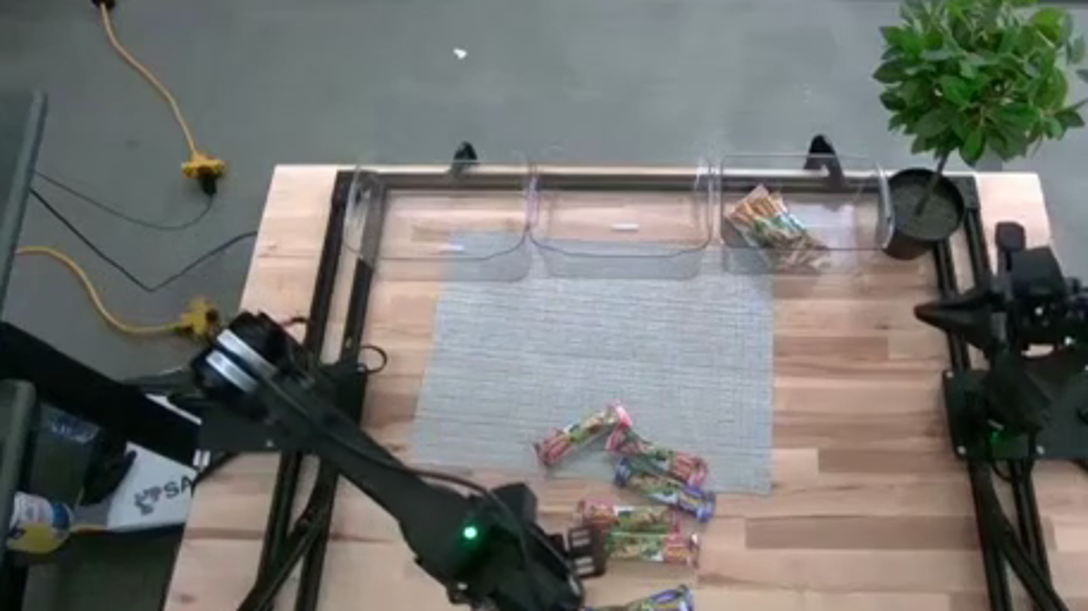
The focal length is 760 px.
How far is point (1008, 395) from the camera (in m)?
0.67
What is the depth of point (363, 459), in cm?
64.3
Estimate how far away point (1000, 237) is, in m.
0.74
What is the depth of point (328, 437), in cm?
63.4
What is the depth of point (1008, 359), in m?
0.67
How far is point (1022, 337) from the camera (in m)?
0.70
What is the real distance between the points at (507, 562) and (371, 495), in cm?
13.7
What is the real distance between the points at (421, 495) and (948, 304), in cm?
52.5
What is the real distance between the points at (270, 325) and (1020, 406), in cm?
67.5
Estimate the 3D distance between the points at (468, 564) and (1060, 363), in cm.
71.0
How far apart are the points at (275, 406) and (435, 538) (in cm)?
17.2
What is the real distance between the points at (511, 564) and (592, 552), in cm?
12.5
